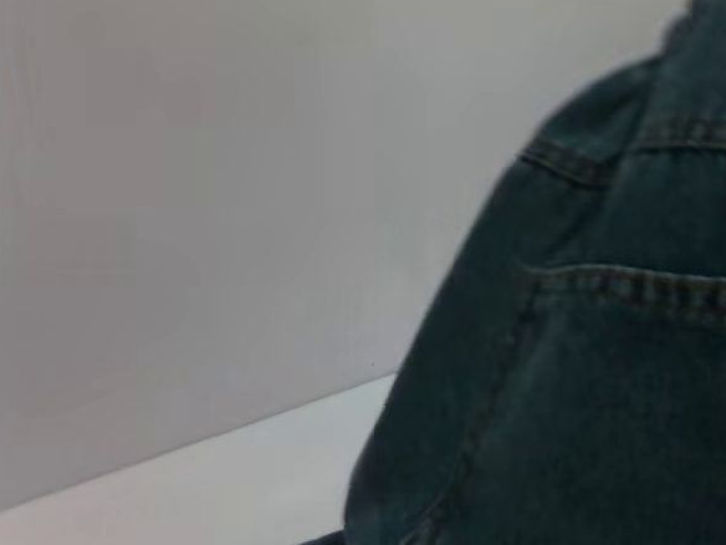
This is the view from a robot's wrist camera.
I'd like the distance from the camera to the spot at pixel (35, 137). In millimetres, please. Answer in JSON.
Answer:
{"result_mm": 345}
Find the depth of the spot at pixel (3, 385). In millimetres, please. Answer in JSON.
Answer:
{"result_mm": 358}
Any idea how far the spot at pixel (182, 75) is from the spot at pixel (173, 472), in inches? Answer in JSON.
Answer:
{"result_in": 8.4}
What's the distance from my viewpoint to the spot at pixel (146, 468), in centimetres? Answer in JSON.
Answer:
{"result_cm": 42.1}
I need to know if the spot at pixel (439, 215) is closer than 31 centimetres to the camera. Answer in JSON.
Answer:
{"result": false}
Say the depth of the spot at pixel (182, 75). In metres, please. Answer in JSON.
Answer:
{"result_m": 0.391}
